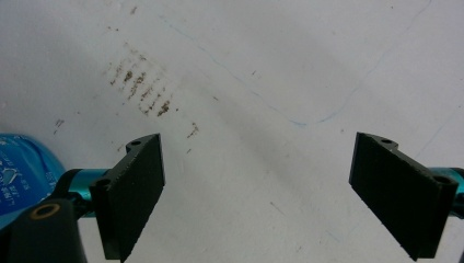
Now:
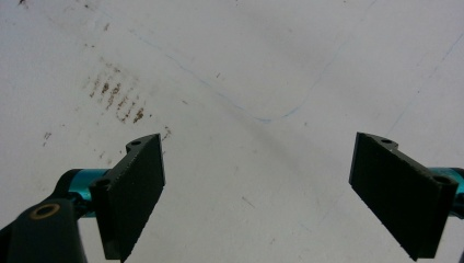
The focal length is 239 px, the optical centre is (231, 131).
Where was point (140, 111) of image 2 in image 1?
[166, 104]
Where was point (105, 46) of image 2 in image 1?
[131, 31]
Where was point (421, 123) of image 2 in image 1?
[461, 138]
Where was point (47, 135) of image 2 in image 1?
[59, 122]
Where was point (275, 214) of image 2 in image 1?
[303, 221]
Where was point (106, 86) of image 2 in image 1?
[129, 74]
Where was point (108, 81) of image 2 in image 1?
[132, 69]
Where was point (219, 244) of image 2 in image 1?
[242, 250]
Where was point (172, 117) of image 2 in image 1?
[200, 113]
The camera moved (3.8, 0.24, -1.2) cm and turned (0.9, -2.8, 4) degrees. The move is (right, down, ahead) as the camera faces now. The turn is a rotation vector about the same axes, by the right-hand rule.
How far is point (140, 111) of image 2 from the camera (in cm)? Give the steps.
In image 1: (166, 104)
Lens distortion: small
Corrected for the turn = (166, 104) rotated by (-0.9, 2.8, -4) degrees = (177, 112)
Parallax in x = 177 - 140 = 37 px
Pixels from centre = 177 - 231 = -54 px
Depth = (focal length * move right - pixels from centre * move ahead) / parallax = (239 * 3.8 - (-54) * (-1.2)) / 37 = (908.2 - 64.8) / 37 = 843.4 / 37 = 22.8 cm
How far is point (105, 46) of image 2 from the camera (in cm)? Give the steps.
In image 1: (131, 31)
Lens distortion: small
Corrected for the turn = (131, 31) rotated by (-0.9, 2.8, -4) degrees = (139, 44)
Parallax in x = 139 - 105 = 34 px
Pixels from centre = 139 - 231 = -92 px
Depth = (focal length * move right - pixels from centre * move ahead) / parallax = (239 * 3.8 - (-92) * (-1.2)) / 34 = (908.2 - 110.4) / 34 = 797.8 / 34 = 23.5 cm
